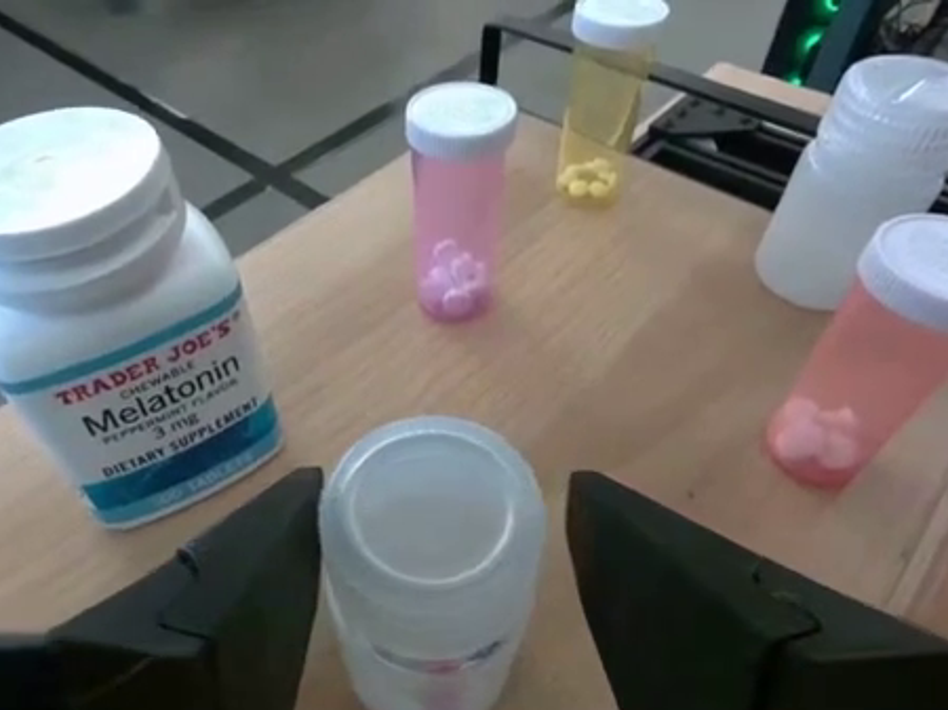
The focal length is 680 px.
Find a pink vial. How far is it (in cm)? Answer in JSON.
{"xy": [460, 201], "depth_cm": 17.6}
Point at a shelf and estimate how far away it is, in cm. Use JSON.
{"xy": [645, 336], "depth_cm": 19.3}
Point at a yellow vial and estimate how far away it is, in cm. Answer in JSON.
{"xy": [611, 93], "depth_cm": 20.9}
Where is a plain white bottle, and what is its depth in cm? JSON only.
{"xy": [869, 150], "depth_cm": 16.2}
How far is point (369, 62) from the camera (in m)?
2.421
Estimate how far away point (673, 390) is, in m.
0.180
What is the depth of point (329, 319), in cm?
20.5
